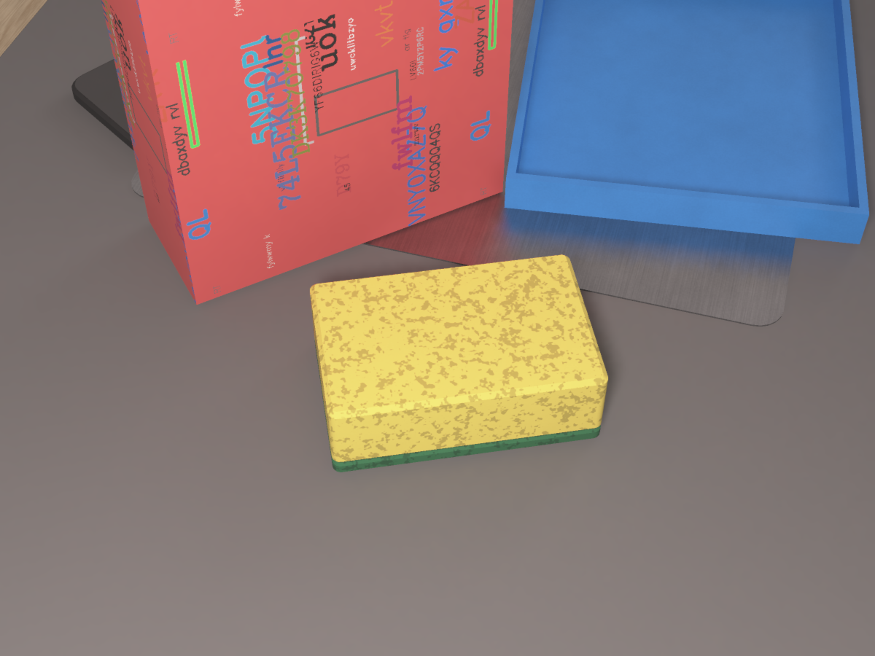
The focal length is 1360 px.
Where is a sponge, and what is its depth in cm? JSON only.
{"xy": [456, 362], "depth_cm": 53.4}
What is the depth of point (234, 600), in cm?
50.6
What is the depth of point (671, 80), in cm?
70.5
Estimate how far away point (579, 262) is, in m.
0.622
